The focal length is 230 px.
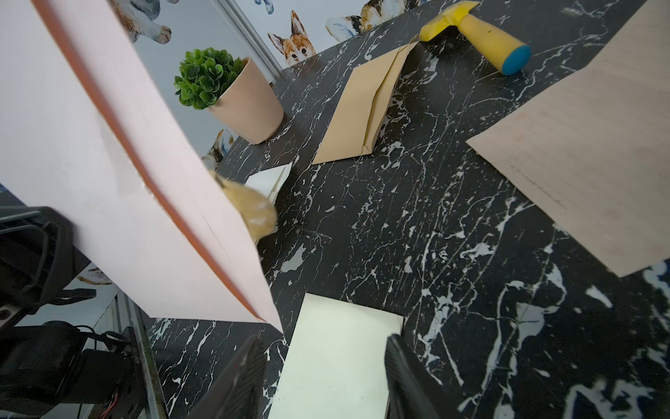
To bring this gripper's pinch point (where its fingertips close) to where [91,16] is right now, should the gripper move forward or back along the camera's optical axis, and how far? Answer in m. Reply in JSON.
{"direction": "back", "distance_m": 0.027}

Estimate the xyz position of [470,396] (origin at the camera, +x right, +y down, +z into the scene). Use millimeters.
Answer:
(87, 102, 140)

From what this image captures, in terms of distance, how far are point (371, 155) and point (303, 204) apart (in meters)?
0.112

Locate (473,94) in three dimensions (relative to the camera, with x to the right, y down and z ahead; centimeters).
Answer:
(16.0, -11.8, 25.1)

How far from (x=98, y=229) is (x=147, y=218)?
44mm

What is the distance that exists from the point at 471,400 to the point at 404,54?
0.404 m

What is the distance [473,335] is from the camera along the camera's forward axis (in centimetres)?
15.3

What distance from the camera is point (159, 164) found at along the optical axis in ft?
0.309

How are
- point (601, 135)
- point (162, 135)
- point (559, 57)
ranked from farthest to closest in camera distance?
point (559, 57) > point (601, 135) > point (162, 135)

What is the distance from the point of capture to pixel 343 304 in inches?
8.53

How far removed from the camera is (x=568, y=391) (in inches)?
4.73

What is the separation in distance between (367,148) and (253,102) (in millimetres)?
284

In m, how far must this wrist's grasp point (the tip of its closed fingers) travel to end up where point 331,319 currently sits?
0.128

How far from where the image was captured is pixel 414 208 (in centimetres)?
22.4

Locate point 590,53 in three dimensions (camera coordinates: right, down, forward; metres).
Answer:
(0.228, -0.127, 0.200)

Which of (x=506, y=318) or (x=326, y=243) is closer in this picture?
(x=506, y=318)

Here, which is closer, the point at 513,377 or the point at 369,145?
the point at 513,377

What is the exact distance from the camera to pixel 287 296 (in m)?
0.264

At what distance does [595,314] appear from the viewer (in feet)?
0.418

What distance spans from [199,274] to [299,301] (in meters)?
0.139

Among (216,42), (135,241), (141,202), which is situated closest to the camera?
(141,202)

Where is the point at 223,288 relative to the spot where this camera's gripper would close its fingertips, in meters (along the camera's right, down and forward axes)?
(-0.058, -0.011, 0.036)

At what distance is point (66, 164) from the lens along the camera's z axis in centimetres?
10.6

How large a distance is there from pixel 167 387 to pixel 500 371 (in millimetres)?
374

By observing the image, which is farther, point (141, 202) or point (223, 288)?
point (223, 288)

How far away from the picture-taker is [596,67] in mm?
191

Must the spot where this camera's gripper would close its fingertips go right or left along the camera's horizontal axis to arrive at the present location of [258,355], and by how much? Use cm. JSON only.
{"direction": "left", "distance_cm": 2.8}
